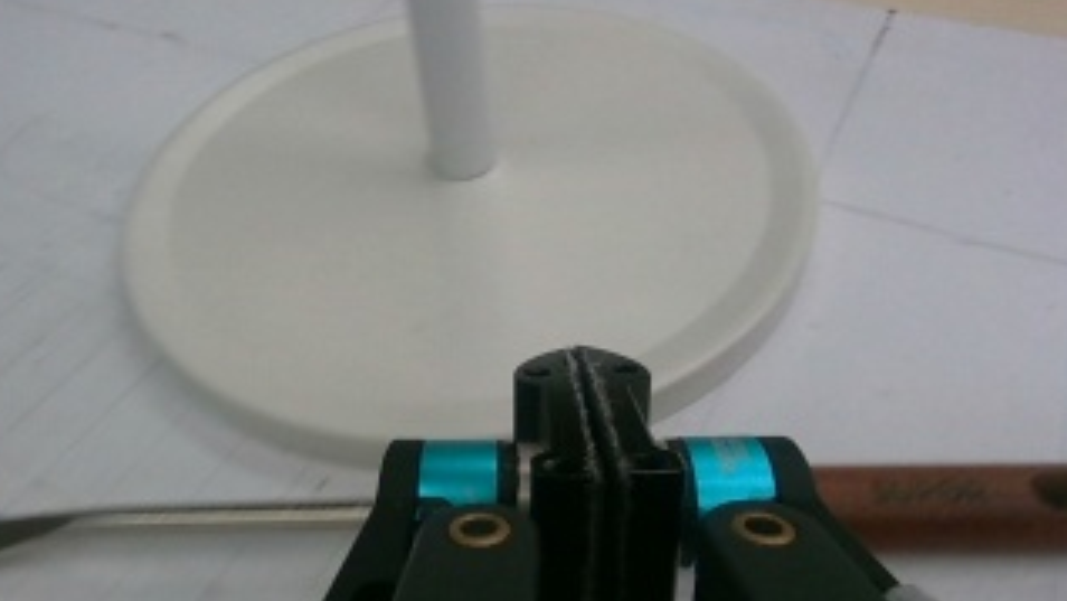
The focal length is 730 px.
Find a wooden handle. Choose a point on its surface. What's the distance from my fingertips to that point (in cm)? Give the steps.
Where the fingertips would meet: at (557, 427), depth ~ 11.2 cm
Wooden handle: at (921, 508), depth ~ 14.0 cm
Ahead = object depth - fingertip depth = 14.0 - 11.2 = 2.8 cm
Right of the fingertips ~ 7.3 cm
Down from the fingertips ~ 1.7 cm
Distance = sqrt(ahead**2 + right**2 + down**2) = sqrt(2.8**2 + 7.3**2 + 1.7**2) = 8.0 cm
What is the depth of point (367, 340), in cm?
18.3
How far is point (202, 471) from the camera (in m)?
0.175
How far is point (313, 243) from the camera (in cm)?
20.8
